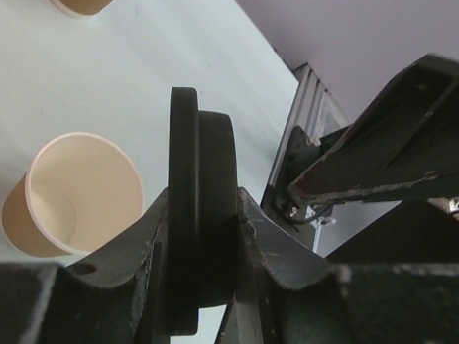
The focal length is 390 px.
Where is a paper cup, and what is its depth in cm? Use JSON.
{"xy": [78, 196], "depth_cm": 34.1}
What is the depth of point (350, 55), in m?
0.805
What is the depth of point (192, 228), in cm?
11.1
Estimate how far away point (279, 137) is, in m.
0.654
